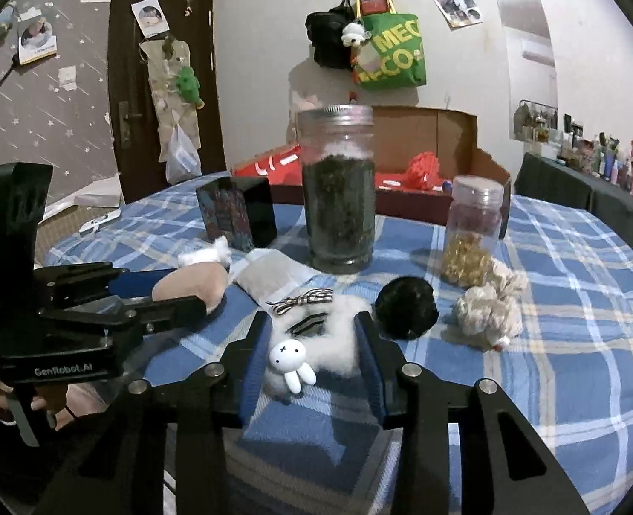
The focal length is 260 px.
- Let me check the distance from point x=130, y=368 to point x=201, y=43.
[1] 1.92m
[2] 0.32m
[3] 0.58m
[4] 1.05m
- [1] 1.92m
- distance from camera to point x=239, y=414?
[1] 0.12m
[2] 0.06m
- [2] 0.06m
- How do point x=124, y=234 and point x=201, y=43 compare, which is closer to the camera?
[1] point x=124, y=234
[2] point x=201, y=43
- [1] point x=124, y=234
- What's the range from the camera to point x=130, y=368?
[1] 0.12m
[2] 0.18m
- [1] 0.12m
